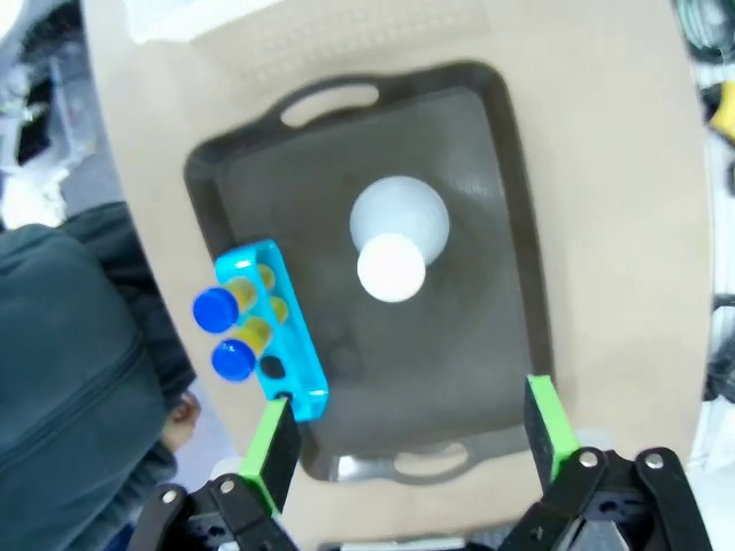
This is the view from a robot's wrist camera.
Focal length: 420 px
Q1. How far off is pixel 315,88 from whoever took this picture? Round it. Tell me briefly.
A1. Roughly 12 inches from the viewpoint.

Q2. How far off is pixel 310,506 from whoever took this picture? Round it. Tell me briefly.
A2. Roughly 20 inches from the viewpoint.

Q3. How far off is pixel 23,383 from whoever took this picture? Round it. Tell me briefly.
A3. Roughly 11 inches from the viewpoint.

Q4. How far off is pixel 41,292 from whoever took this picture? Round it. Tell me briefly.
A4. Roughly 13 inches from the viewpoint.

